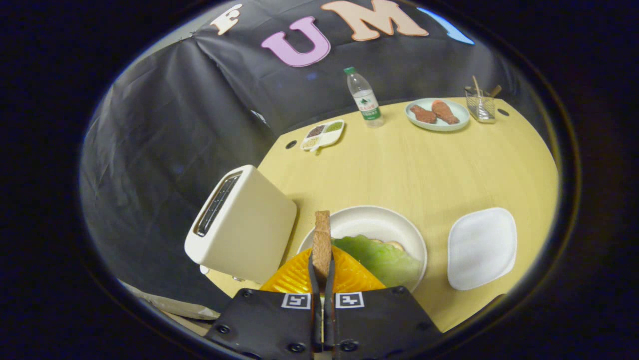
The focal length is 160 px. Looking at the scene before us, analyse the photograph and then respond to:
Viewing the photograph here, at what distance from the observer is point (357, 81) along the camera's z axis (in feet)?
1.15

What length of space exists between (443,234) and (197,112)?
102.4 cm

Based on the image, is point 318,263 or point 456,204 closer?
point 318,263

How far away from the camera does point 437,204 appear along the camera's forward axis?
8.99 inches

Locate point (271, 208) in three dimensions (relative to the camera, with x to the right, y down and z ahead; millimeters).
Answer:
(-99, 48, 292)

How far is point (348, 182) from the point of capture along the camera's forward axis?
1.162 ft

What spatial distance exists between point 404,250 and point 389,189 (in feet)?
0.46

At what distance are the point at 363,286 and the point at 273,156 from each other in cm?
64.1

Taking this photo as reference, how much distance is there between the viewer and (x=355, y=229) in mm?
263

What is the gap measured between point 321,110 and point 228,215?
72.4cm

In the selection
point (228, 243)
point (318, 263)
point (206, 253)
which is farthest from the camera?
point (228, 243)

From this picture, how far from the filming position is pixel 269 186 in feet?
0.96

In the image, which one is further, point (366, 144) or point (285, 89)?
point (285, 89)

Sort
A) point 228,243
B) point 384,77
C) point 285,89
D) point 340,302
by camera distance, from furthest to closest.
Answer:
point 285,89, point 384,77, point 228,243, point 340,302

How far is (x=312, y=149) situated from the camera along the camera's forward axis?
0.50 metres

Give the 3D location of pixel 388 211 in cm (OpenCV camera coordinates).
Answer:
(10.3, 4.7, 24.7)

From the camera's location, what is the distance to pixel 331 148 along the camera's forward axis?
1.563 feet

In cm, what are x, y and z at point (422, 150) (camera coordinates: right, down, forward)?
(22.4, -9.4, 32.0)

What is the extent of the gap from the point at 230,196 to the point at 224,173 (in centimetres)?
62.6

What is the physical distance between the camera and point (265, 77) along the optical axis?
59.1 cm

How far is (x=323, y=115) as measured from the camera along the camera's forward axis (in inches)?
29.58

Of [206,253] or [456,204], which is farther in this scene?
[456,204]

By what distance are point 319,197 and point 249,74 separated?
31.66 inches
